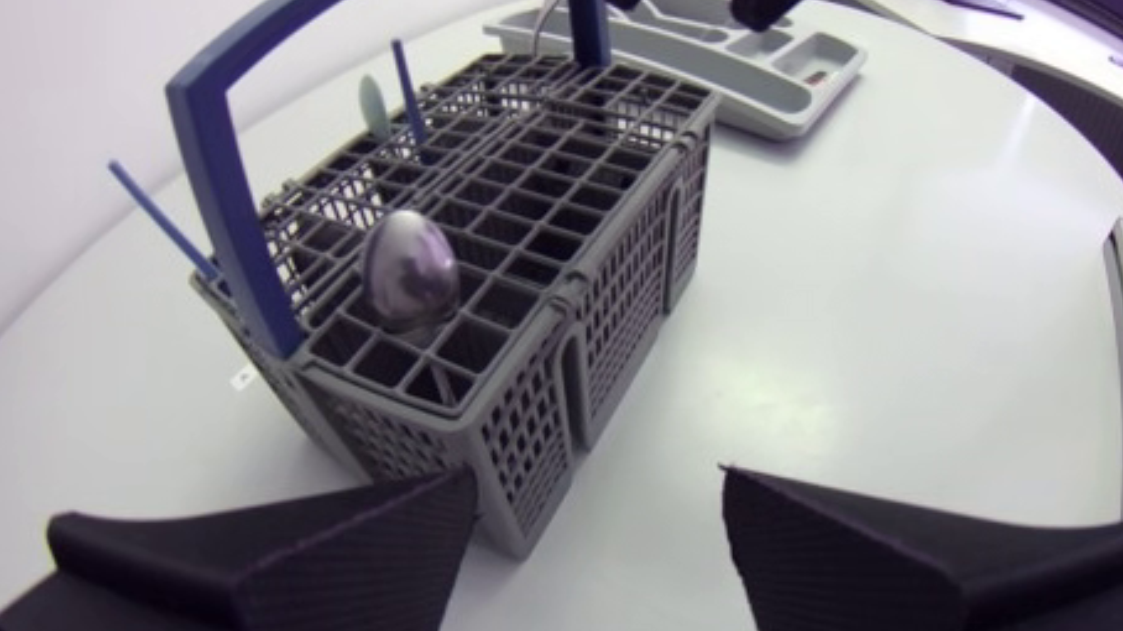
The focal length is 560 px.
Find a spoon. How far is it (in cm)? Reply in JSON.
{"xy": [411, 266], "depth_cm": 14.9}
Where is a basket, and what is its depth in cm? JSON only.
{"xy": [498, 253], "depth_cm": 18.1}
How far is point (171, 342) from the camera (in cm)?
32.1
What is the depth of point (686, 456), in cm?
26.1
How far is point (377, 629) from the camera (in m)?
0.063
